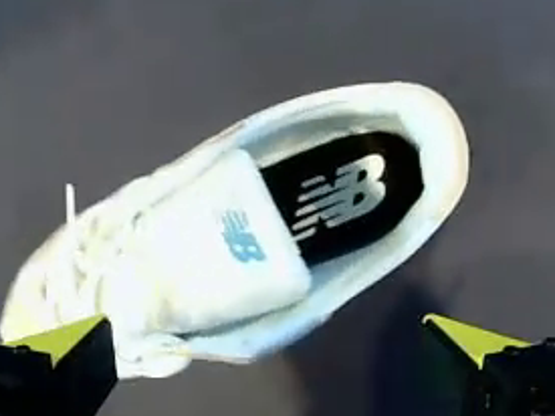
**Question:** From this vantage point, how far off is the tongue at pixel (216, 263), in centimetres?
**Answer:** Roughly 16.0 cm.

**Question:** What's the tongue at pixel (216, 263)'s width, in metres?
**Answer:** It's about 0.054 m across.

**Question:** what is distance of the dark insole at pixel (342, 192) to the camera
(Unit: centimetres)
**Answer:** It's 21.7 cm away.

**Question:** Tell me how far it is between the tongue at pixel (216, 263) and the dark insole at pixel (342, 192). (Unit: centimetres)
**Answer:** Roughly 8.4 cm in a straight line.

